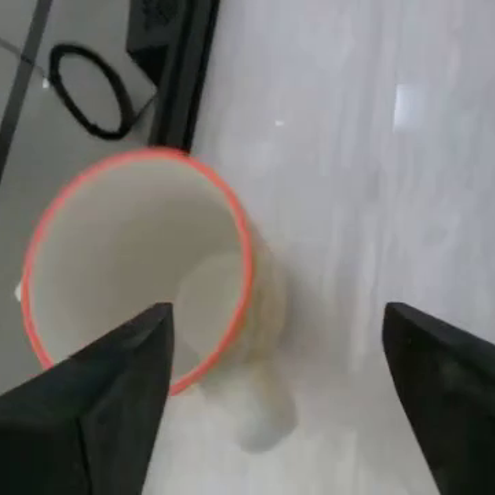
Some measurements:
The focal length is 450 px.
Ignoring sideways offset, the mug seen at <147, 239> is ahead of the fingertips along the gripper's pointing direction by 8 centimeters.
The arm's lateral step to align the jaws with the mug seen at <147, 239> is 5 centimeters left.
